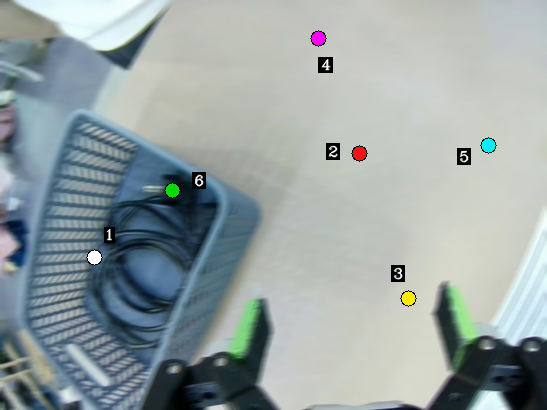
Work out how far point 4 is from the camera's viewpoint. 0.340 meters.
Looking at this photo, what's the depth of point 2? 0.326 meters.
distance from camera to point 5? 0.287 meters.
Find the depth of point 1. 0.394 meters.
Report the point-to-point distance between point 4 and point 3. 0.324 meters.
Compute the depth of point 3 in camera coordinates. 0.308 meters.
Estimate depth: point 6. 0.340 meters.
